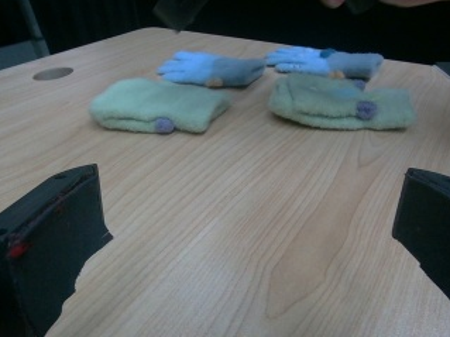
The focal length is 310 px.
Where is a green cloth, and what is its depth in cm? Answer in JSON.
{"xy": [141, 103], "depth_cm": 26.4}
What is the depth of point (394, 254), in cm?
15.2
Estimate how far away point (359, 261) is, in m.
0.15
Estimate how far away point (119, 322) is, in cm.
13.1
